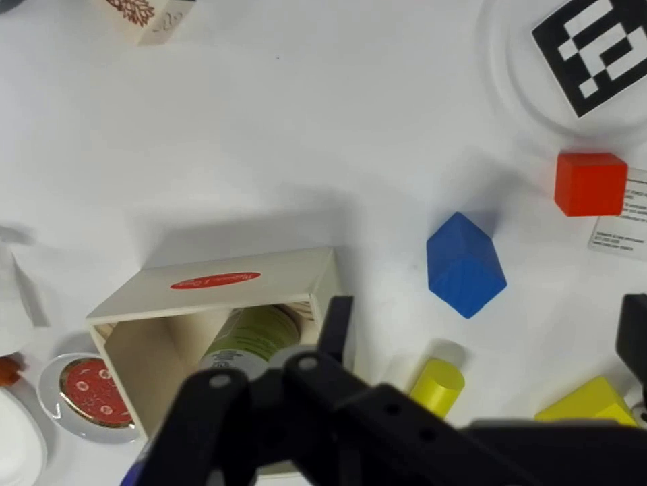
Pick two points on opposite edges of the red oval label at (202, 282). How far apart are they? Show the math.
Actual size ≈ 5.5 cm
Edges: (170, 288), (260, 273)
Size in the image = √((260 - 170)² + (288 - 273)²) = 91 px
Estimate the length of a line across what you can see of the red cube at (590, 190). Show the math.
Actual size ≈ 3.6 cm
Edges: (590, 216), (591, 152)
Size in the image = √((591 - 590)² + (216 - 152)²) = 64 px
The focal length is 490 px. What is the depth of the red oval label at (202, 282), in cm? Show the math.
Depth = focal length · actual size / size in the image = 490 · 5.5 / 91 = 29.6 cm
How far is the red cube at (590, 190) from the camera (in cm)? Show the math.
Depth = focal length · actual size / size in the image = 490 · 3.6 / 64 = 27.6 cm
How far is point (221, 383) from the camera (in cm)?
10.4
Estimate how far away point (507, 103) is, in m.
0.277
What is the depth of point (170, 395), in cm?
35.4
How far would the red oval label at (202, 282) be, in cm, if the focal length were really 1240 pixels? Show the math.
Depth = focal length · actual size / size in the image = 1240 · 5.5 / 91 = 74.9 cm
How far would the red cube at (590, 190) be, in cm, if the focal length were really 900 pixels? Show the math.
Depth = focal length · actual size / size in the image = 900 · 3.6 / 64 = 50.6 cm
